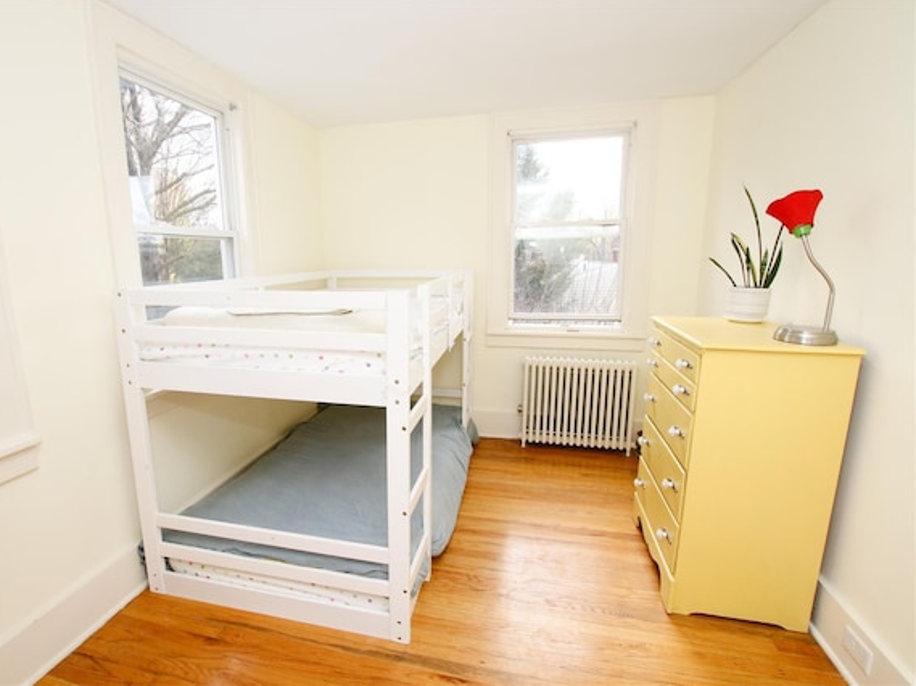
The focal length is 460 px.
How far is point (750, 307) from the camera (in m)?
1.767
